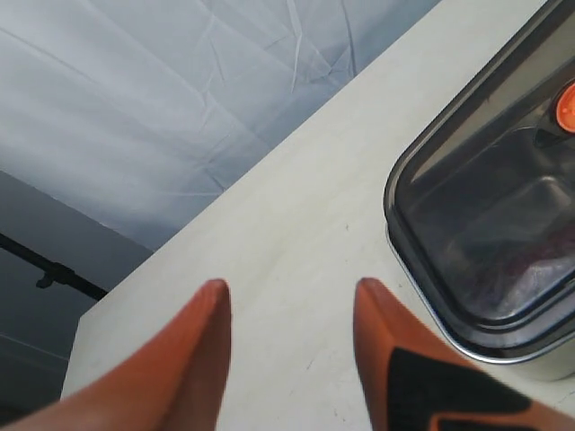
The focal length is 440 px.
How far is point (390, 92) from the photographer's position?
54.2cm

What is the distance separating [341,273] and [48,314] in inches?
36.12

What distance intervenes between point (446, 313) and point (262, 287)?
255mm

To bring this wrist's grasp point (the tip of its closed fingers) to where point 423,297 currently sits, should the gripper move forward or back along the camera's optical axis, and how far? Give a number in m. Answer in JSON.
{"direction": "forward", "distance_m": 0.158}

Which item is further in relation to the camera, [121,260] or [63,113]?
[121,260]

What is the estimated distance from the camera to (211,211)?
0.674 m

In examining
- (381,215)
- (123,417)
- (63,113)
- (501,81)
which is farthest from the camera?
(63,113)

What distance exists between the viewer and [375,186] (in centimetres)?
45.9

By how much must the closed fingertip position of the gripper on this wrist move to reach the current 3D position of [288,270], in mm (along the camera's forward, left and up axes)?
(351, -1, -49)

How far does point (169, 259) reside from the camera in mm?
669

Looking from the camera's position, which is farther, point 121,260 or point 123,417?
point 121,260

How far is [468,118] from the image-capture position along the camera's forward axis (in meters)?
0.310

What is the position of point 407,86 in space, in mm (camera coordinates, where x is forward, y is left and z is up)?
(525, -143, 128)

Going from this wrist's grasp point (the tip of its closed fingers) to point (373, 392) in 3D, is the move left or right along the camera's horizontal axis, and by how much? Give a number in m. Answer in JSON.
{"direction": "right", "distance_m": 0.017}

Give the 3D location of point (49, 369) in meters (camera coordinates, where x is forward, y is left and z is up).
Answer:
(1.210, 0.641, -0.472)

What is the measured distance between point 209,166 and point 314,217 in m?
0.297

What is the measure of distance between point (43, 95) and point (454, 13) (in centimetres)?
55.3

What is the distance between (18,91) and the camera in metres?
0.606

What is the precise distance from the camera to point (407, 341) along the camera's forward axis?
0.275 feet

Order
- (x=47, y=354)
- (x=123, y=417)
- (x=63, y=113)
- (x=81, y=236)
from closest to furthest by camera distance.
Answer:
1. (x=123, y=417)
2. (x=63, y=113)
3. (x=81, y=236)
4. (x=47, y=354)

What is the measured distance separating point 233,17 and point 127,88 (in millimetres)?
180

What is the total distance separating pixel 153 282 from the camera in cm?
66.1

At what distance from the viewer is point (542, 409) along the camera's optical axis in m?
0.063

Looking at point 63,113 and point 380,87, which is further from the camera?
point 63,113

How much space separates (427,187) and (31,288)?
0.956 metres

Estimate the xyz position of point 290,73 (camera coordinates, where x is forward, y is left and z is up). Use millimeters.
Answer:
(664, -6, 183)

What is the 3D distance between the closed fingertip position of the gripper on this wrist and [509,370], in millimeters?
222
